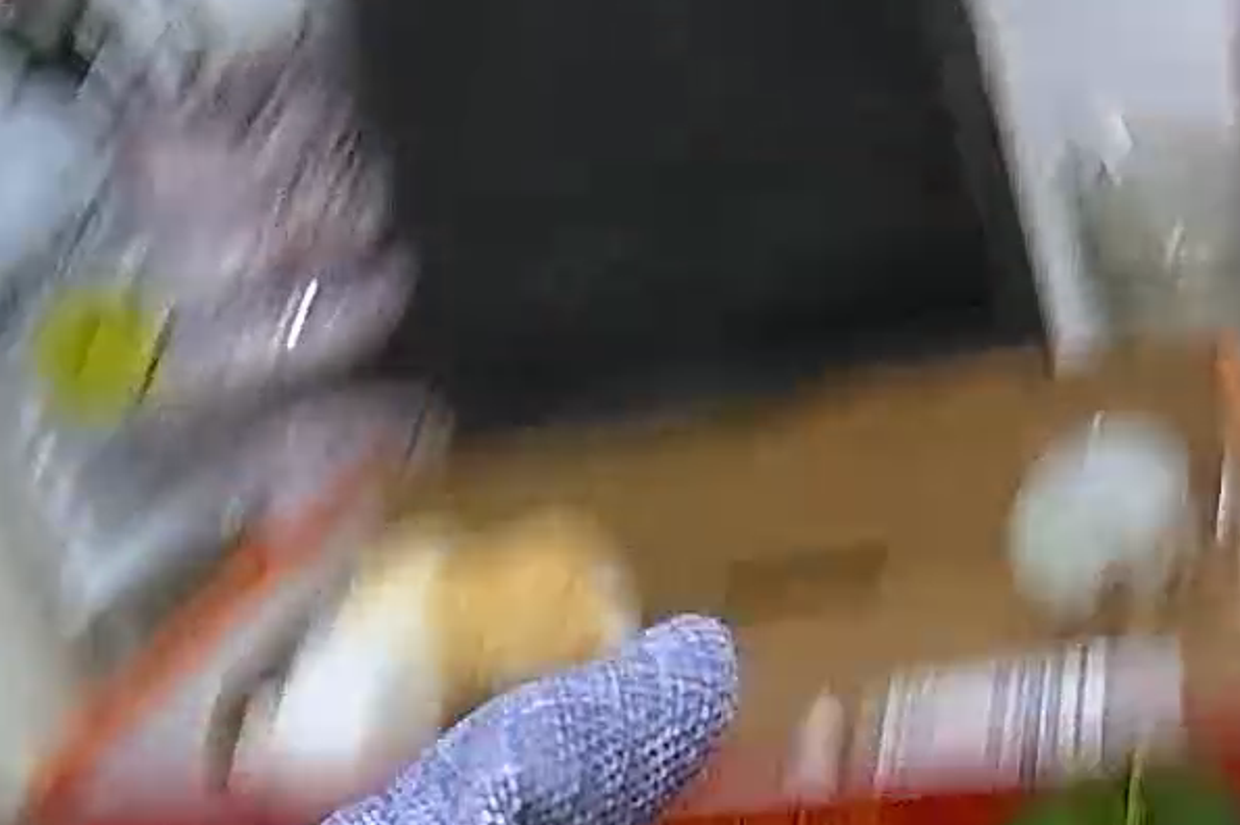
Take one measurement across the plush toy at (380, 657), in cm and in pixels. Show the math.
Actual size ≈ 13.7 cm
Endpoints: (243, 734), (604, 534)
Size in the image = sqrt((604 - 243)^2 + (734 - 534)^2) = 413 px
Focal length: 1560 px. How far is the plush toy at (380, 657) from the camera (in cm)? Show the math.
Depth = focal length * actual size / size in the image = 1560 * 13.7 / 413 = 51.7 cm
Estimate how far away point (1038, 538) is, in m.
0.448
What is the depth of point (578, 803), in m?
0.149
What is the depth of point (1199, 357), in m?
0.456
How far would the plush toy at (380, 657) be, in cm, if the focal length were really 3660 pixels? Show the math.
Depth = focal length * actual size / size in the image = 3660 * 13.7 / 413 = 121.4 cm
